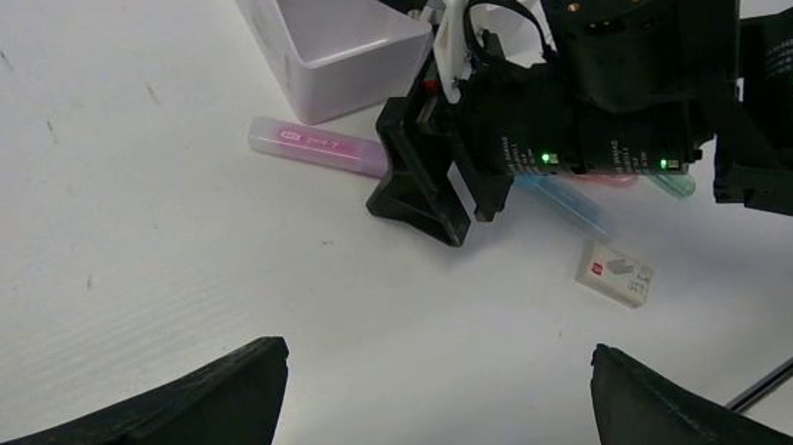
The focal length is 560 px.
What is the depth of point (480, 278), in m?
0.40
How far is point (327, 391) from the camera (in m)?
0.35
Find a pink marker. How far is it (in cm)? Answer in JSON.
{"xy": [294, 142], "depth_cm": 38.5}
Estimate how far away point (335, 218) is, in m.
0.39
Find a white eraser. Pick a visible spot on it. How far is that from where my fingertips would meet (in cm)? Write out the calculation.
Where the fingertips would meet: at (435, 354), depth ≈ 14.9 cm
White eraser: at (611, 272), depth ≈ 41.9 cm
Ahead = object depth - fingertip depth = 41.9 - 14.9 = 27.0 cm
Right of the fingertips ≈ 12.1 cm
Down from the fingertips ≈ -3.1 cm
Distance = √(ahead² + right² + down²) = √(27.0² + 12.1² + (-3.1)²) = 29.7 cm
